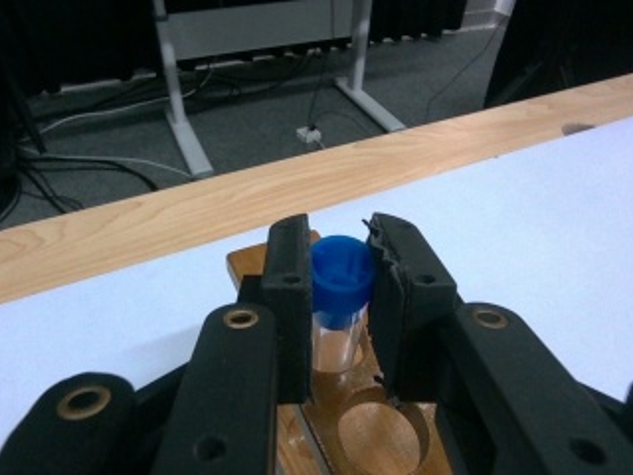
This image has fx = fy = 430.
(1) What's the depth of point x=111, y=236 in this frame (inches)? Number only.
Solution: 11.9
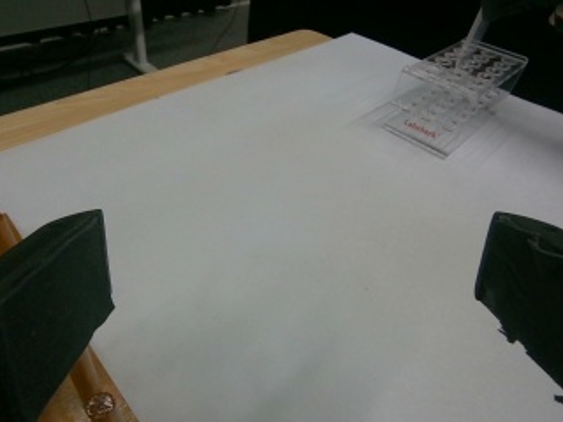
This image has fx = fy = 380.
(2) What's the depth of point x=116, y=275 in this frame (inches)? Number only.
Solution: 10.1
